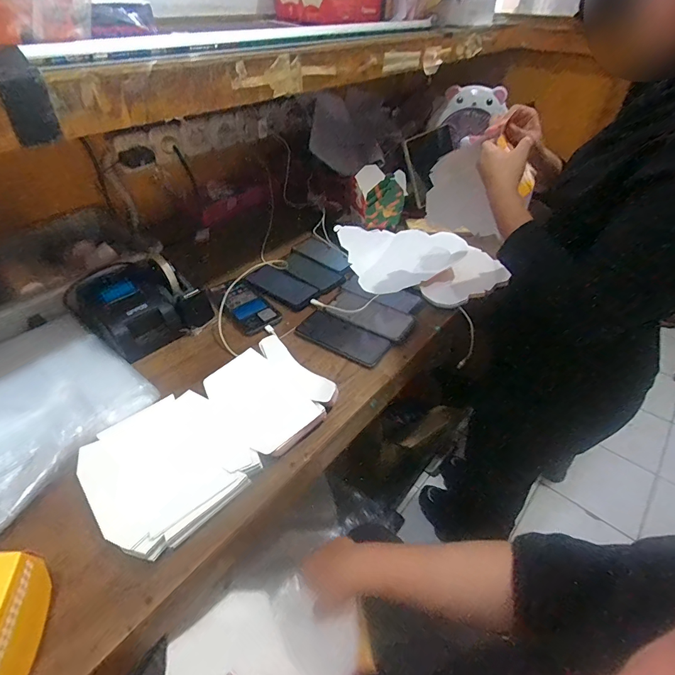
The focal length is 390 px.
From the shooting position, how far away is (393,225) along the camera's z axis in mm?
939

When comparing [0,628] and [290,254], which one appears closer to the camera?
[0,628]

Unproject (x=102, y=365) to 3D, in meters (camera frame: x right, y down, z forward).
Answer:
(-0.373, 0.044, 0.622)

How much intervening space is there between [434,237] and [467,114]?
45.2 cm

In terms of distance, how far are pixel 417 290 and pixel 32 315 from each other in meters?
0.697

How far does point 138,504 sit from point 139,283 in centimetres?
37.8

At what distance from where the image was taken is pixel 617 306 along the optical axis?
0.605 m

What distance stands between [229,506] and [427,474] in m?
0.965

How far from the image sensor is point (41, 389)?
578mm

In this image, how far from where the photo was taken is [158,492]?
0.475 meters

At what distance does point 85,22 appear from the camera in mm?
467

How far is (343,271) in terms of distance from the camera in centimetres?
83.1

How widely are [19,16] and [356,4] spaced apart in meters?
0.685

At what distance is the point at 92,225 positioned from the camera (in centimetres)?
81.6

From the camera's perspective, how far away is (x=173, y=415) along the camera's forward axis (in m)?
0.561

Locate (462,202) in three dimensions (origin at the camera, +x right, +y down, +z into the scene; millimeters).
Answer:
(219, -237, 686)

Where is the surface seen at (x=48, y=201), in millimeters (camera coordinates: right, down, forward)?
(-562, -265, 763)

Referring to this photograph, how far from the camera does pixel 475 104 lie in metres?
1.099

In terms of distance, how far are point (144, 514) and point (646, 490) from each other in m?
1.492

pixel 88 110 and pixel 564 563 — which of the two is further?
pixel 88 110

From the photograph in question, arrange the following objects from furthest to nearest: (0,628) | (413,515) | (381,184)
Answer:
1. (413,515)
2. (381,184)
3. (0,628)

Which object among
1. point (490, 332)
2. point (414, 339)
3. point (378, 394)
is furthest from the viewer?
point (490, 332)

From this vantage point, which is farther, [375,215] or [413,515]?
[413,515]
